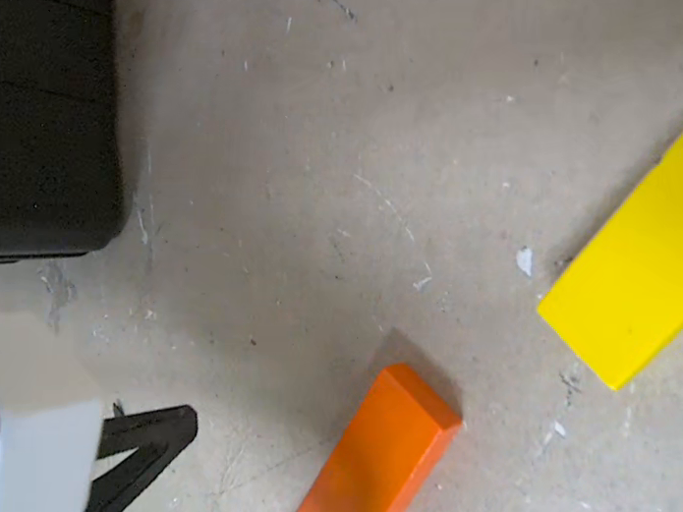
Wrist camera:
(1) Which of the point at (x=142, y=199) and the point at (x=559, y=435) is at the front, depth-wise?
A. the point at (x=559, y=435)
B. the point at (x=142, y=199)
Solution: A.
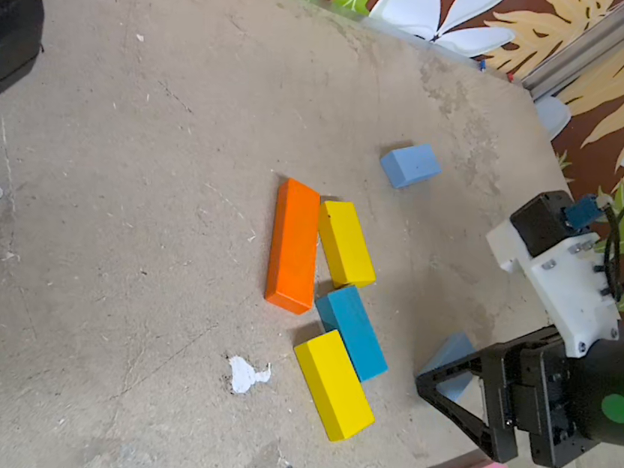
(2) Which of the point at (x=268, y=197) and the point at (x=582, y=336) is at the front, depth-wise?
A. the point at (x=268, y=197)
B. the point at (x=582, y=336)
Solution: B.
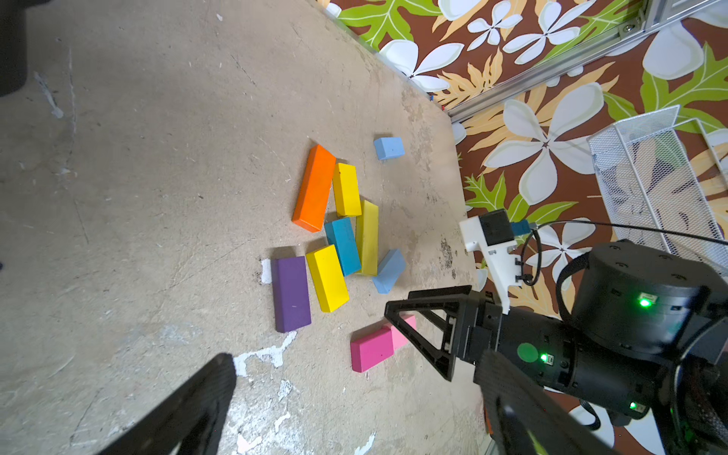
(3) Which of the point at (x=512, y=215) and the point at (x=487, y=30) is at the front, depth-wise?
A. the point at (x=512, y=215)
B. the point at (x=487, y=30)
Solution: B.
